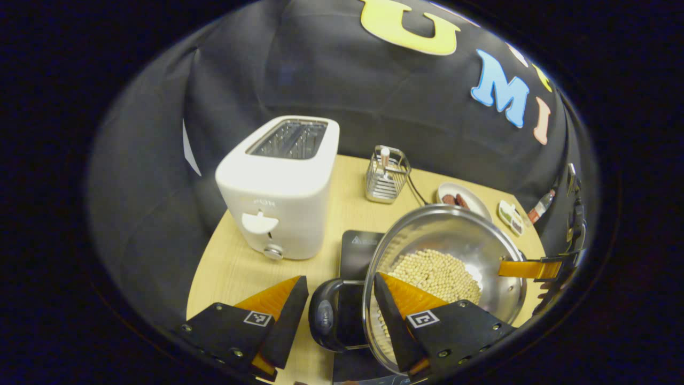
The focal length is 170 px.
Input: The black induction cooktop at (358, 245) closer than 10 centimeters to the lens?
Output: no
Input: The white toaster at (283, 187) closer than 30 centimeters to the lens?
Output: yes
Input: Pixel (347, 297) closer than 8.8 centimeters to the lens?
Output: no
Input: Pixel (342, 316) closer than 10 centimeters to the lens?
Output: no
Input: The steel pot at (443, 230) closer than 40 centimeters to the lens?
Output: yes
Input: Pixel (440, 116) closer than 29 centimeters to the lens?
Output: no
